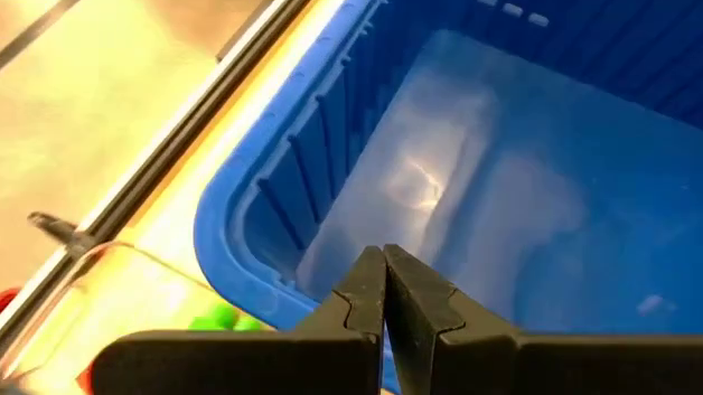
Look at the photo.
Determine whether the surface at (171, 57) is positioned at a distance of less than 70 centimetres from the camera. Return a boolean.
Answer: false
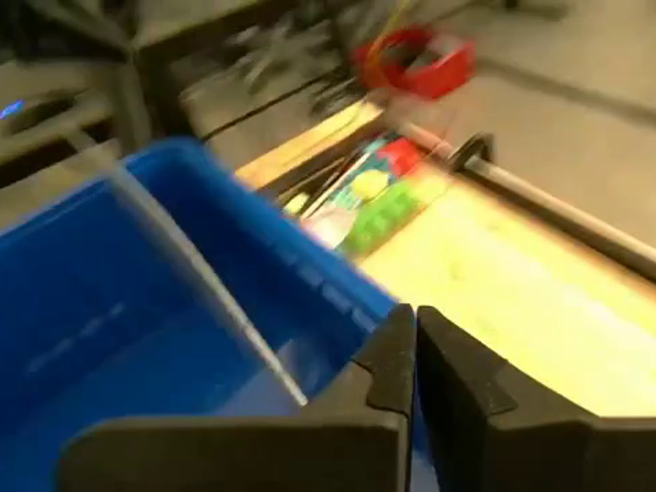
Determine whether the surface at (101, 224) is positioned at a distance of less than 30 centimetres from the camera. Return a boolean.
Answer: false
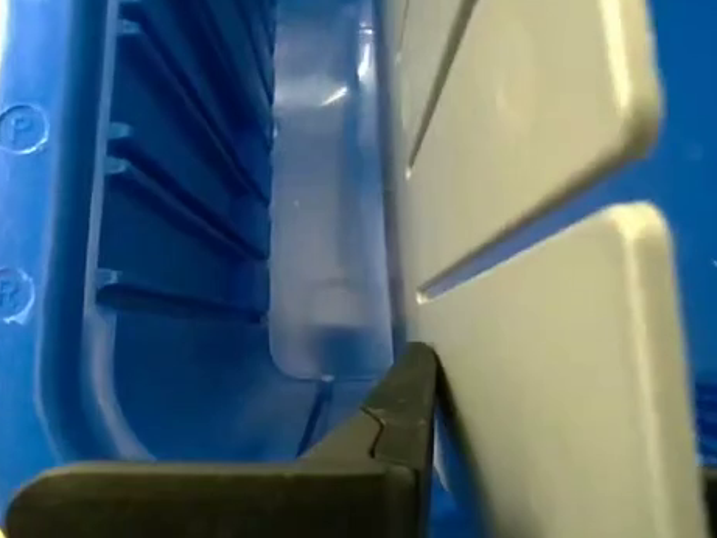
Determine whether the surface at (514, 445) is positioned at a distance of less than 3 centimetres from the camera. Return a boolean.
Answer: false
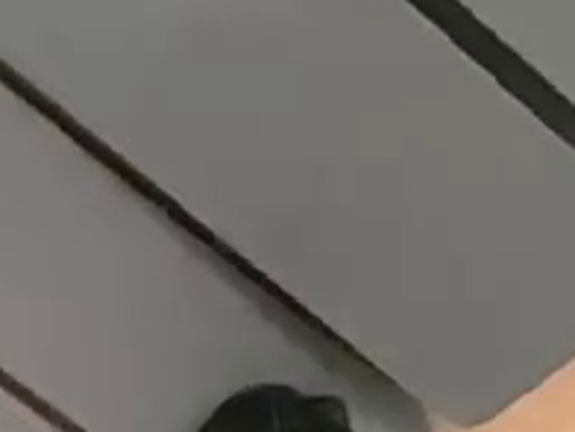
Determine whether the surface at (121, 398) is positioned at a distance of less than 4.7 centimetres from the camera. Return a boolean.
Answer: false
